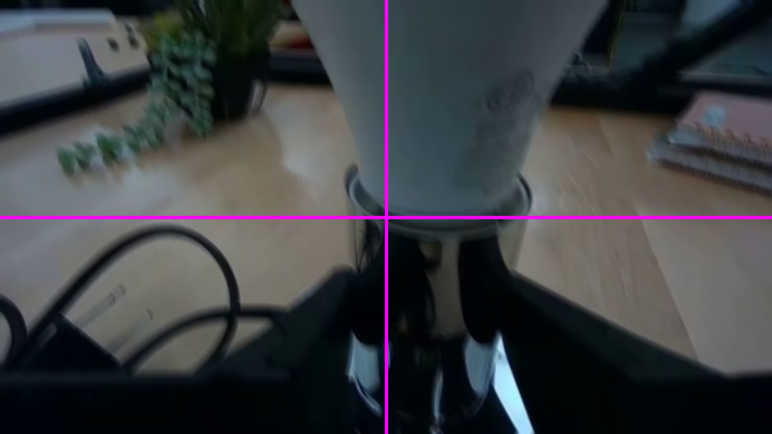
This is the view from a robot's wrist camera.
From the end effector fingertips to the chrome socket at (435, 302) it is 2 cm.
